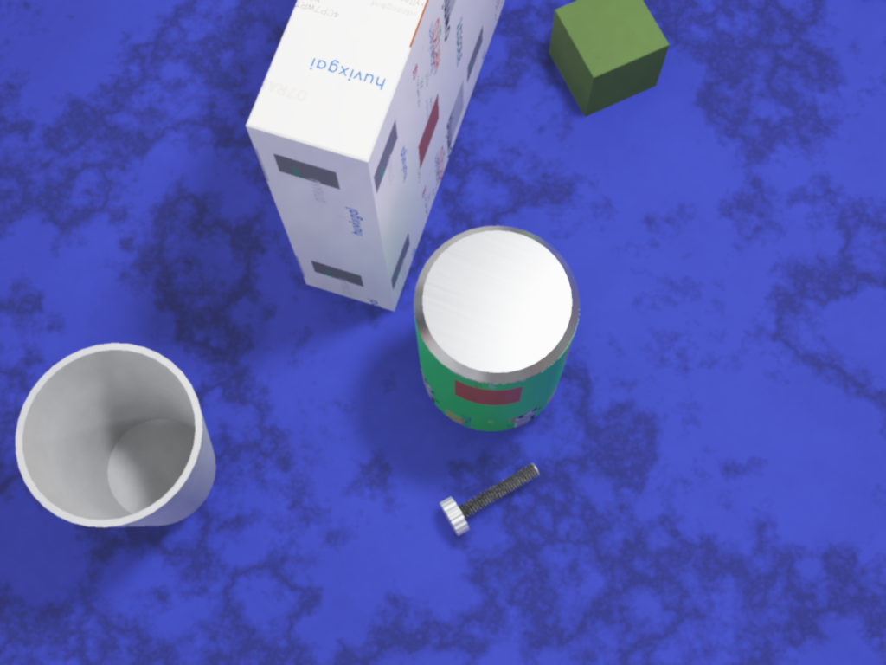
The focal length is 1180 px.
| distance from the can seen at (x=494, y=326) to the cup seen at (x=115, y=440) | 221 millimetres |
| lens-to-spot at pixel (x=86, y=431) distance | 582 millimetres |
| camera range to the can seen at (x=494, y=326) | 519 millimetres |
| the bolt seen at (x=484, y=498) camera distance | 595 millimetres |
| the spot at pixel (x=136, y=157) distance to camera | 665 millimetres |
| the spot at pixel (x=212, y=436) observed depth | 618 millimetres |
